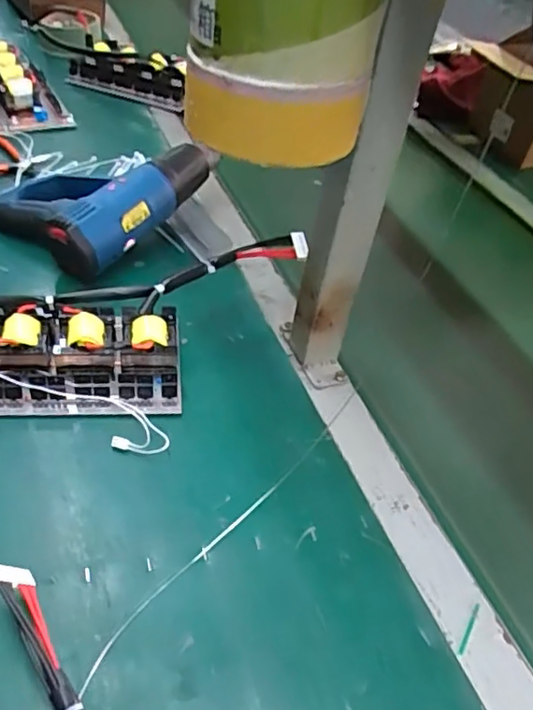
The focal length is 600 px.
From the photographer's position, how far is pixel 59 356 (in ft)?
1.81

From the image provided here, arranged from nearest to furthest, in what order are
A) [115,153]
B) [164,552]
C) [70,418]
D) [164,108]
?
[164,552]
[70,418]
[115,153]
[164,108]

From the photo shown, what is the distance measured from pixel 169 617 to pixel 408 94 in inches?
16.39

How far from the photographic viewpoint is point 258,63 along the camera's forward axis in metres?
0.37

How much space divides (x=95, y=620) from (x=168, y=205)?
481 millimetres

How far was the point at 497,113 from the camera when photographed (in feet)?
3.54

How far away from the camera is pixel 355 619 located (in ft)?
1.43

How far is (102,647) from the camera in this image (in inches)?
15.71

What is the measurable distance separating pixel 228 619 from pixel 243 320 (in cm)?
33.1

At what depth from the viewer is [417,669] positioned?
41.8 cm

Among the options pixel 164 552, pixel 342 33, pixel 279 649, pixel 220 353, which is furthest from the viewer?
pixel 220 353

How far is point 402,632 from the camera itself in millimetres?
434

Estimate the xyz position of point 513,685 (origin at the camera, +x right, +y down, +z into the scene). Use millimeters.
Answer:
(172, 231, 421)

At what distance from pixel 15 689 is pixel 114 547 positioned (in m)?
0.12

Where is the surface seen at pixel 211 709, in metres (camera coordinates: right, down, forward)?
(-0.036, 0.235, 0.381)

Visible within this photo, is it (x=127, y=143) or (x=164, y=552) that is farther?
(x=127, y=143)

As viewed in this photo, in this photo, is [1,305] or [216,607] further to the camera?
[1,305]

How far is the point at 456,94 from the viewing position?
3.710ft

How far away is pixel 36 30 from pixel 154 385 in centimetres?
85.2

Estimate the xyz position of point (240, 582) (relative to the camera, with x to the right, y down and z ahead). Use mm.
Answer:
(-20, 174, 448)

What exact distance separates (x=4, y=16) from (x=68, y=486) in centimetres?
106.8

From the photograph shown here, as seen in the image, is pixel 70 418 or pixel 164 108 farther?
pixel 164 108

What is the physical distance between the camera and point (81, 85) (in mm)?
1043
